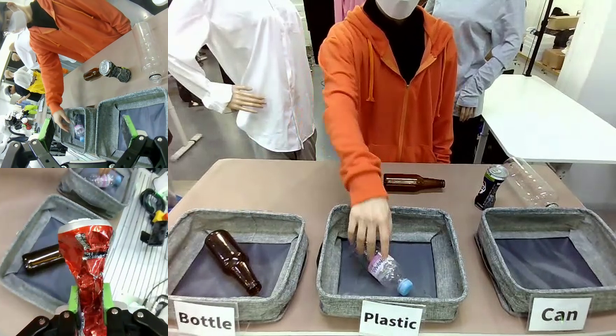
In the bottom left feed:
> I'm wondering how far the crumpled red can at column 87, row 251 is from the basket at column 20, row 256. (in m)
About 0.335 meters.
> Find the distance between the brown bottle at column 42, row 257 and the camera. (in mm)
About 393 millimeters.
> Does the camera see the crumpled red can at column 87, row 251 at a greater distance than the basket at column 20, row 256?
No.
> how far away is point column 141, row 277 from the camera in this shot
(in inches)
About 26.1 inches.
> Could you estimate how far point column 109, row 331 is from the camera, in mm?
About 90 millimeters.
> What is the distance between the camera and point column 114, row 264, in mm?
About 646 millimeters.
